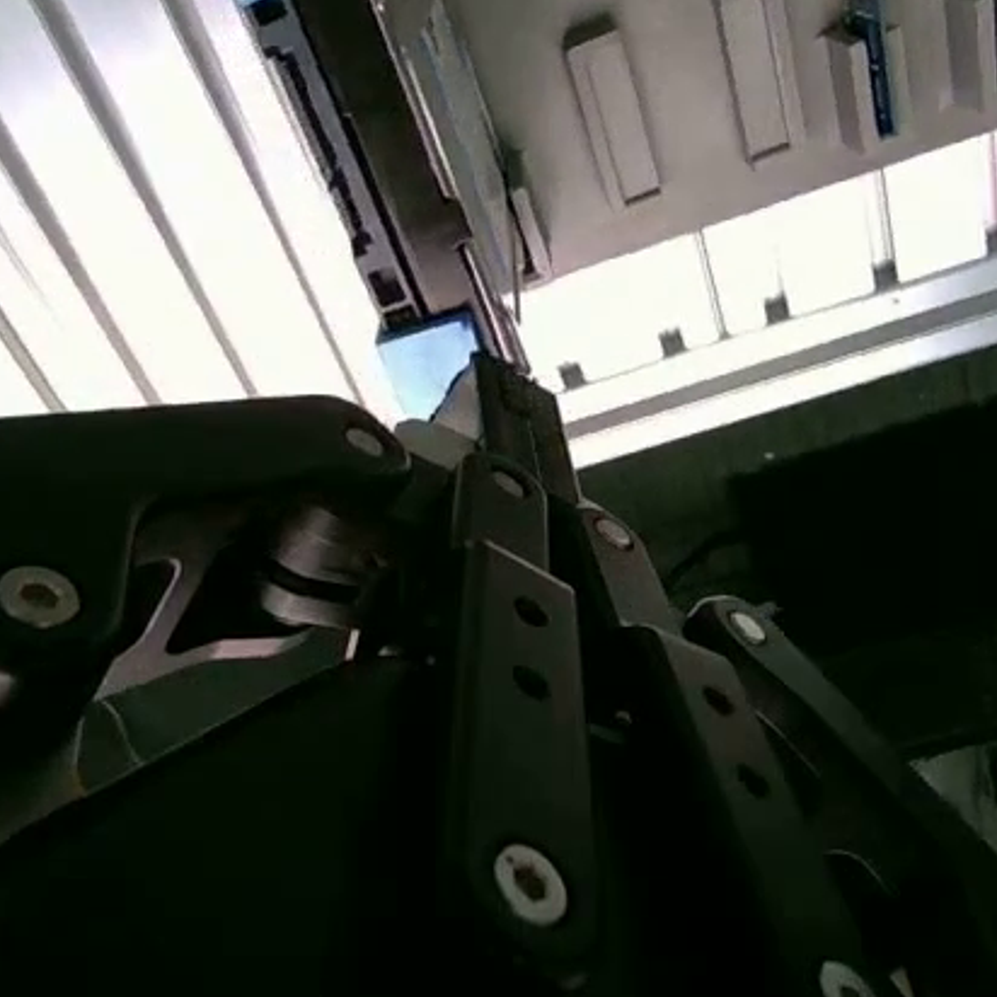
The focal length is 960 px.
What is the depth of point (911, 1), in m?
0.29
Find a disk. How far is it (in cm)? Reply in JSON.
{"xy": [417, 95], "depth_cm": 17.6}
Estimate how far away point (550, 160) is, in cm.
31.8
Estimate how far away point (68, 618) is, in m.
0.07
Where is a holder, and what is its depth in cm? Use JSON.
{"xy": [751, 54], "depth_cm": 29.3}
